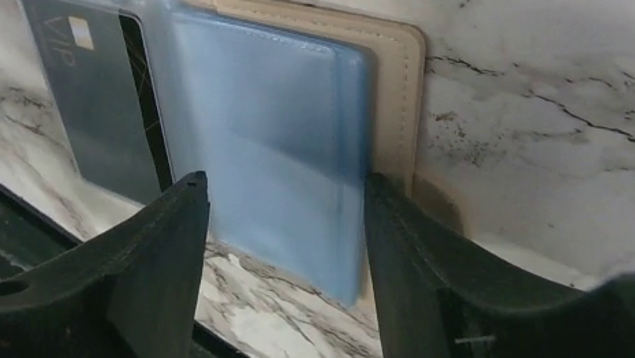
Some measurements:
1. In image terms, which way, left or right, should the gripper shift to go from the dark grey card near [105, 107] over to the light blue card near [266, 99]?
Right
2. Seen from the camera, does reaching the dark grey card near [105, 107] from its left put the hand between the light blue card near [266, 99] and the dark grey card near [105, 107]?
No
